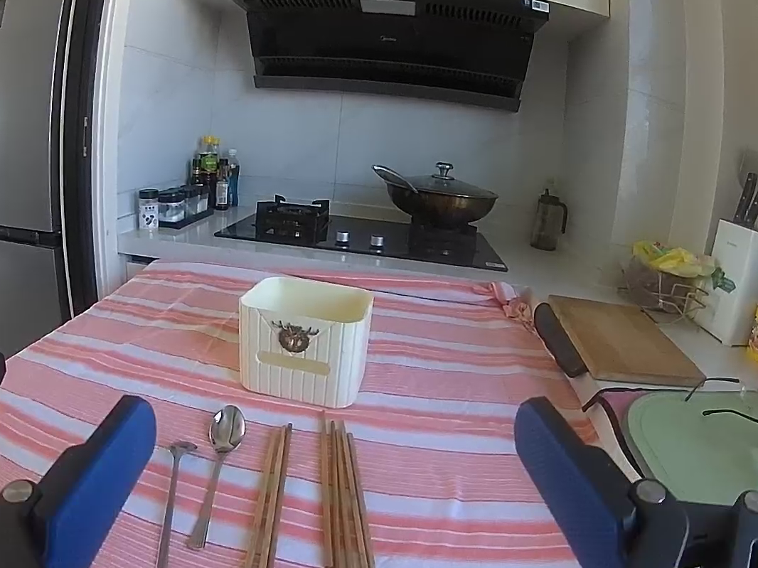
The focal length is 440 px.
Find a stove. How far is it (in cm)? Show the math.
Location: (279, 221)
Opposite edges: (251, 216), (490, 246)
Span in the image = √((490 − 251)² + (246 − 216)²) = 241 px
Real span ≈ 70.0 cm
Distance from the camera = focal length × real span / span in the image = 440 × 70.0 / 241 = 127.8 cm
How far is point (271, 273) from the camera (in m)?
0.97
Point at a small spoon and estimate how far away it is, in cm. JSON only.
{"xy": [227, 426], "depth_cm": 46.2}
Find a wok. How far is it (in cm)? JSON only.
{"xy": [445, 202], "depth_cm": 107.2}
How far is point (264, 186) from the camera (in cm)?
155.0
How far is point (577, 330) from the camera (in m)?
0.63
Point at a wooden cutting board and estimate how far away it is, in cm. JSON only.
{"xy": [618, 343], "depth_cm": 58.9}
